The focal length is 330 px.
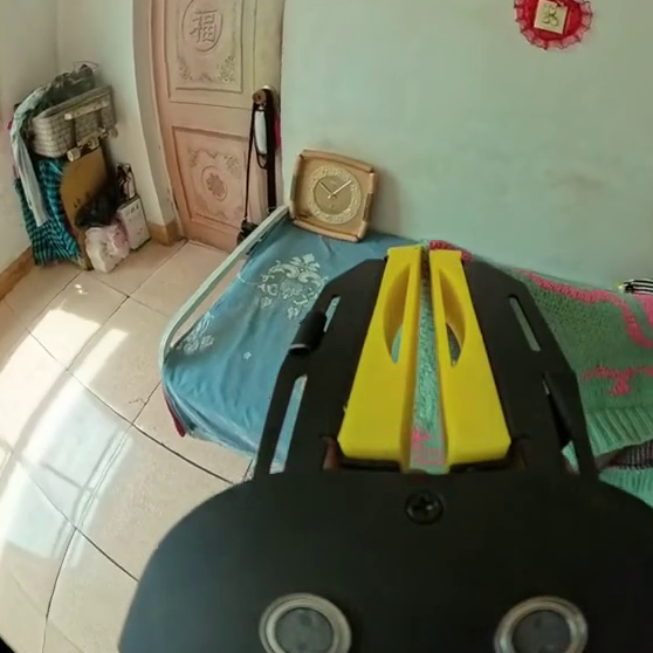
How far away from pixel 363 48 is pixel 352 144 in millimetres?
409

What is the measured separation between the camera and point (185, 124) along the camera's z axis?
1604 millimetres

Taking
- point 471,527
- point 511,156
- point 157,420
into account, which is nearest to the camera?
point 471,527

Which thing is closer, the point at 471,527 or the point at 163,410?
the point at 471,527

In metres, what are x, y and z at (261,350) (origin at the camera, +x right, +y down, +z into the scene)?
(-0.226, 0.085, 1.160)

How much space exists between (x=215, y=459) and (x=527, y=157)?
189.5 cm

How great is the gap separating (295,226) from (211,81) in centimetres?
88.3

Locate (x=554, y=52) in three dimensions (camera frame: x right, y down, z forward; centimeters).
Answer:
(74.6, -96.0, 67.8)

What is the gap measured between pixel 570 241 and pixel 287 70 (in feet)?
4.964

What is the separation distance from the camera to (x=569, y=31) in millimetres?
595

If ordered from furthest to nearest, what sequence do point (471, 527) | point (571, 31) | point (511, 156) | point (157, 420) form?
point (157, 420), point (511, 156), point (571, 31), point (471, 527)

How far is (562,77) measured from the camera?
2.398 ft

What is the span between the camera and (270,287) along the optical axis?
1.325 metres

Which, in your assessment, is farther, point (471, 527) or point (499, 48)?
point (499, 48)

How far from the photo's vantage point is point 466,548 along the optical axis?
4.6 centimetres

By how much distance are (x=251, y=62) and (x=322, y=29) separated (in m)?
0.417

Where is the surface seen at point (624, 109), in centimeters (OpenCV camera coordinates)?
(108.4, -79.7, 68.5)

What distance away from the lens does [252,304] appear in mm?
1272

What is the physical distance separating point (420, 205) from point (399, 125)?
1.243 ft

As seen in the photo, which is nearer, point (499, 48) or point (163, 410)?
point (499, 48)

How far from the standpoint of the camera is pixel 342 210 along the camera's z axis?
1434 mm

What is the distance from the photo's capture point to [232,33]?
1.119 meters

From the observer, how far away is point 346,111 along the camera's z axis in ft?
3.827
